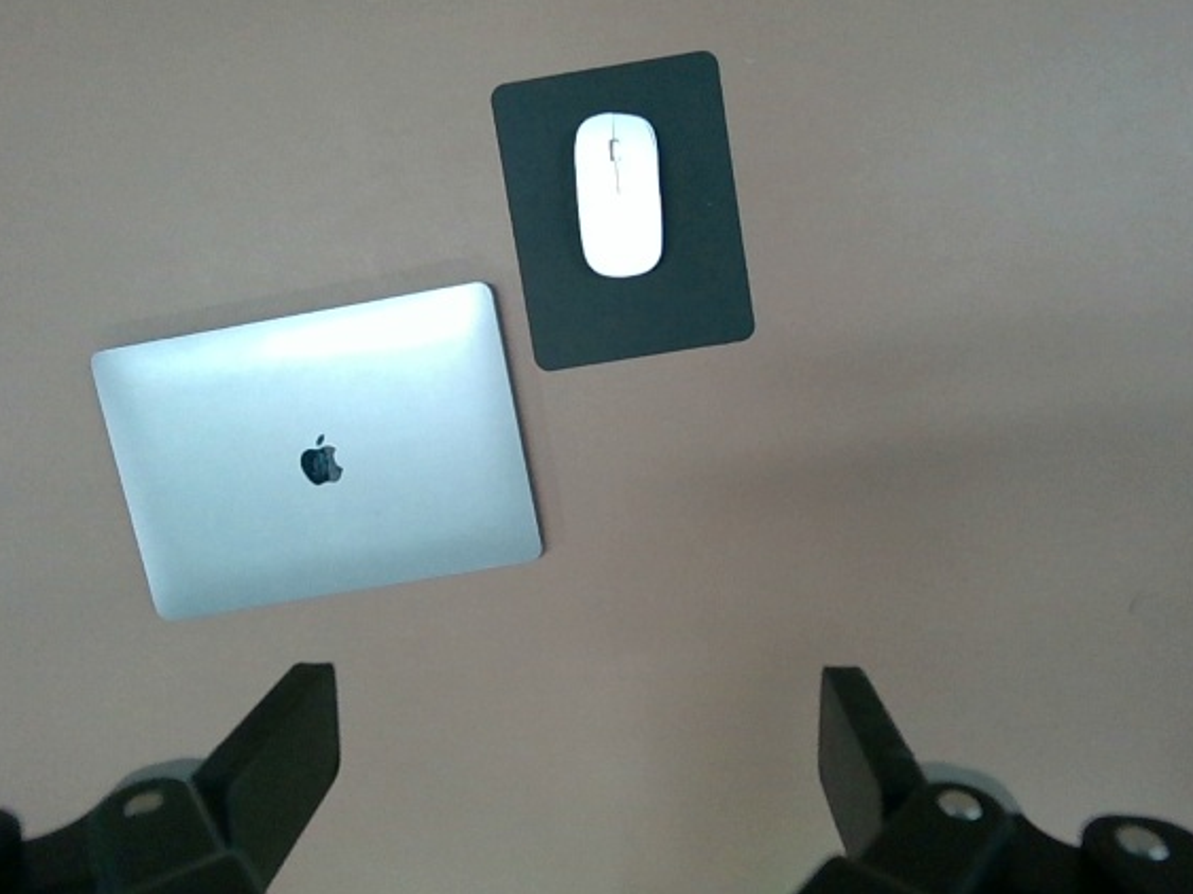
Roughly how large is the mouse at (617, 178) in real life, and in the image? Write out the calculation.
Physical size ≈ 11.2 cm
Endpoints: (612, 112), (625, 277)
Apparent size = √((625 - 612)² + (277 - 112)²) = 166 px
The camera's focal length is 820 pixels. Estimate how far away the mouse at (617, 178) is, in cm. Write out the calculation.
Distance from the camera = focal length × physical size / apparent size = 820 × 11.2 / 166 = 55.3 cm
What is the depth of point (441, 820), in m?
0.653
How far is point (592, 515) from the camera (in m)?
0.623
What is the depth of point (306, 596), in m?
0.625
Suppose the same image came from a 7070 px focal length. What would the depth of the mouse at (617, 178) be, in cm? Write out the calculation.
Distance from the camera = focal length × physical size / apparent size = 7070 × 11.2 / 166 = 477.0 cm
